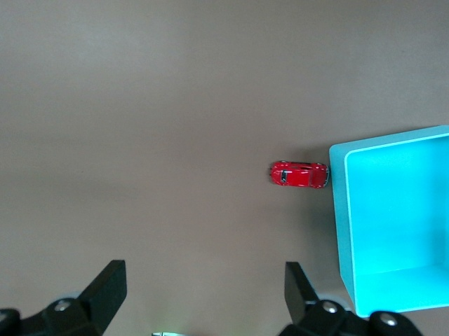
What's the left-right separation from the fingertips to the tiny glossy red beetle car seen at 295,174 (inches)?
About 5.6 inches right.
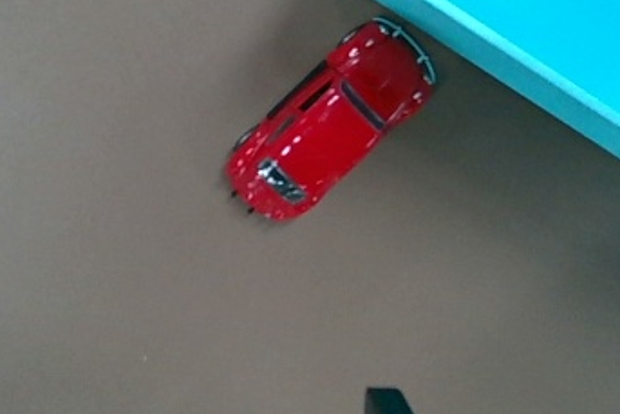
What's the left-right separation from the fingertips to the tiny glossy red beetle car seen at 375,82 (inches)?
About 3.4 inches right.
